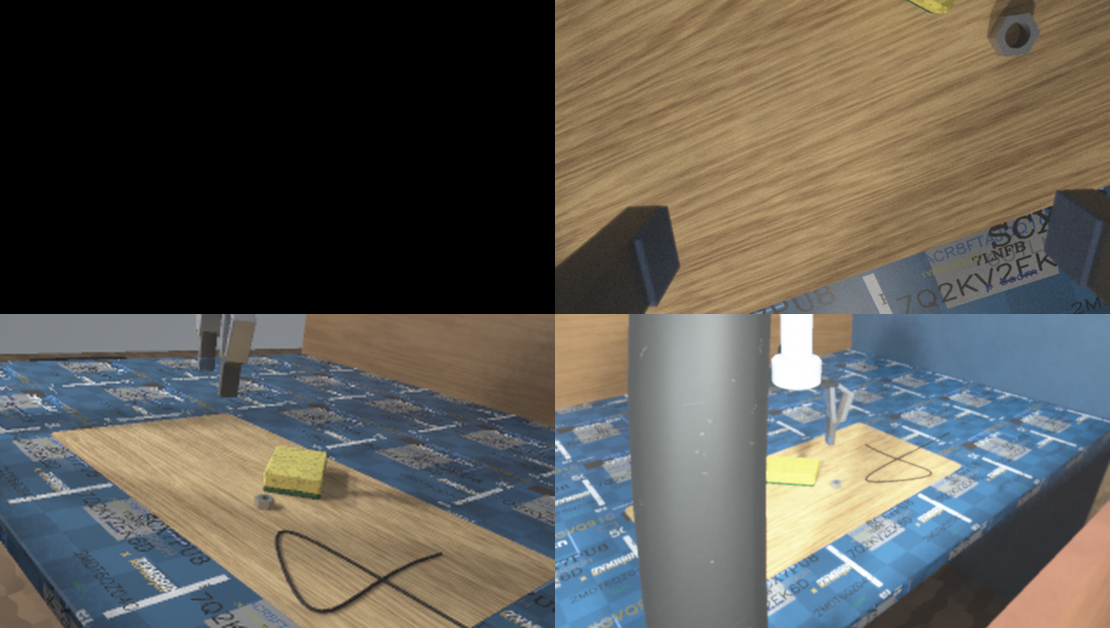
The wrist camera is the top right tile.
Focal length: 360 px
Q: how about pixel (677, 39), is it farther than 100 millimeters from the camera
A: yes
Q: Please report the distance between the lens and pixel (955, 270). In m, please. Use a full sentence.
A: The z-distance from the camera to pixel (955, 270) is 0.241 meters.
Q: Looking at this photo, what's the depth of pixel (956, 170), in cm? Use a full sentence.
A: Measured from the camera, pixel (956, 170) is 21.3 centimeters away.
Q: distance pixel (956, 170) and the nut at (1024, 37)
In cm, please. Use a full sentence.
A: A string stretched from pixel (956, 170) to the nut at (1024, 37) would measure 8.0 centimeters.
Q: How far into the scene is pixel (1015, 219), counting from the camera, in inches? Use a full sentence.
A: The camera is separated from pixel (1015, 219) by 8.9 inches.
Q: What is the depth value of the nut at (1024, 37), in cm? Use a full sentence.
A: The depth of the nut at (1024, 37) is 18.1 centimeters.
